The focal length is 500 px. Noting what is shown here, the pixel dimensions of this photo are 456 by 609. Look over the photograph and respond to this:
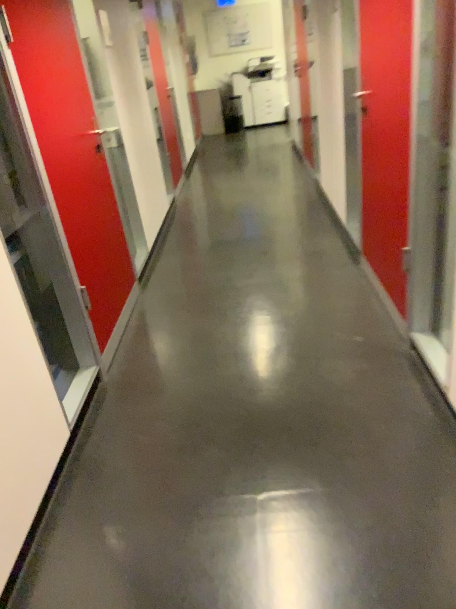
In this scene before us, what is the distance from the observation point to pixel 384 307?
2.75m

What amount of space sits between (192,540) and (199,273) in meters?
2.14

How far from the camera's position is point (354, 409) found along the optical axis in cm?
205

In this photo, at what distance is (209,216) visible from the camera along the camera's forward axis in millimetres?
4664

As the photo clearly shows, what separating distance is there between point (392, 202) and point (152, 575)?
6.37ft

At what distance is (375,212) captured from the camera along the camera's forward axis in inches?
111

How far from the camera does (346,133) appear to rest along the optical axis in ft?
11.6

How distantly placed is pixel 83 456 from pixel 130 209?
185 centimetres

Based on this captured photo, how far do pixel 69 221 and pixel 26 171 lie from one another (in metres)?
0.28

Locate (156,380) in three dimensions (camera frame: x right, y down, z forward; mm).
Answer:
(-341, 401, 2432)

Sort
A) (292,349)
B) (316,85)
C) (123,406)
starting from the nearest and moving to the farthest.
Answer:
(123,406) → (292,349) → (316,85)

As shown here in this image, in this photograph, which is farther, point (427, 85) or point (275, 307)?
point (275, 307)

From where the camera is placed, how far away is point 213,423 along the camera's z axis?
6.87 feet

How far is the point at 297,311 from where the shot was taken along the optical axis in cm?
284

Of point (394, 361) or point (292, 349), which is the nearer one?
point (394, 361)

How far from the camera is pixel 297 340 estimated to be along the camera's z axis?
2576 millimetres

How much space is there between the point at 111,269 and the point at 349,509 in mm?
1719

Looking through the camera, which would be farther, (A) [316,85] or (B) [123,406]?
(A) [316,85]

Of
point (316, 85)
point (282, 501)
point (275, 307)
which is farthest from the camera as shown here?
point (316, 85)

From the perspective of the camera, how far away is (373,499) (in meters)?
1.64

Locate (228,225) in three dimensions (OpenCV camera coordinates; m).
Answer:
(0.01, -0.62, 4.35)

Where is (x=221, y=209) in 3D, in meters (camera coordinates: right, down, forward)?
(-0.06, -0.85, 4.81)

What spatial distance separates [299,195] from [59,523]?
3883mm
